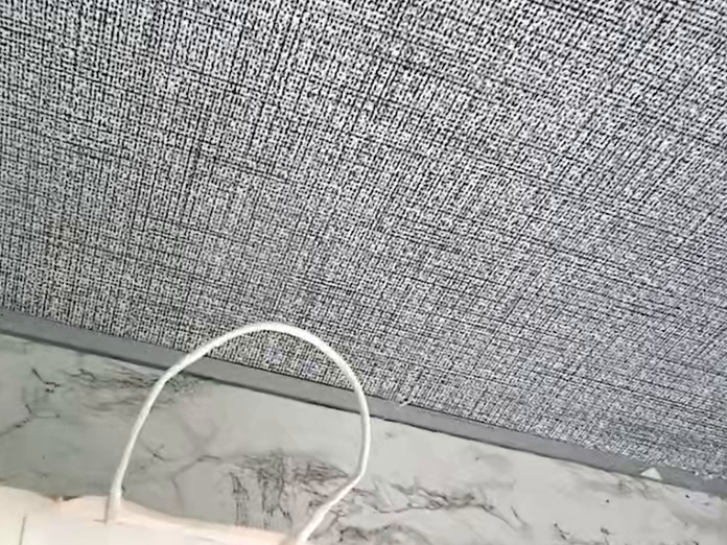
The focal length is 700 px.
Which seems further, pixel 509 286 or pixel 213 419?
pixel 509 286

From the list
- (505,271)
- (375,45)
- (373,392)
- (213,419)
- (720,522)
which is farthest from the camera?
(720,522)

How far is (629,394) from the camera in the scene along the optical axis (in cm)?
72.3

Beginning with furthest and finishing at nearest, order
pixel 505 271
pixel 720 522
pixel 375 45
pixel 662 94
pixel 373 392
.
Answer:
pixel 720 522 → pixel 373 392 → pixel 505 271 → pixel 662 94 → pixel 375 45

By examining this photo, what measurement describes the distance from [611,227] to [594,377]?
167 mm

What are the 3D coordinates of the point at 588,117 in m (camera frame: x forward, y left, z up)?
(0.531, -0.150, 0.100)

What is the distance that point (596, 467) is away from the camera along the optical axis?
736 millimetres

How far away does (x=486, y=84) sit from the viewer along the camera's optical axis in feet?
1.658

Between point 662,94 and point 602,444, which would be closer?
point 662,94

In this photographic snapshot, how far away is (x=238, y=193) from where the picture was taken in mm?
536

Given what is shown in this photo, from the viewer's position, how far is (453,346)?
660mm

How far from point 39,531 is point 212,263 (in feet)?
1.147

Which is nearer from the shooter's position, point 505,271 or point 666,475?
point 505,271

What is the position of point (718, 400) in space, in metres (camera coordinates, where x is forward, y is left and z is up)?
(0.740, -0.327, -0.117)

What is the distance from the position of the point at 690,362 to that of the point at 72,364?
555 millimetres

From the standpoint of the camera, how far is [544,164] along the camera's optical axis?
0.552m

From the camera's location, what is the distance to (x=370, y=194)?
0.551 meters

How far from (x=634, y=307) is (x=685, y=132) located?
0.160 metres

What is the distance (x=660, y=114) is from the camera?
1.760 ft

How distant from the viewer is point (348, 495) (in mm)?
588

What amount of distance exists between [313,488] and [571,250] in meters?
0.276

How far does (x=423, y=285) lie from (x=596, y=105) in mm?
182

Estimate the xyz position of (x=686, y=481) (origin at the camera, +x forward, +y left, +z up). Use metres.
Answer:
(0.777, -0.316, -0.201)
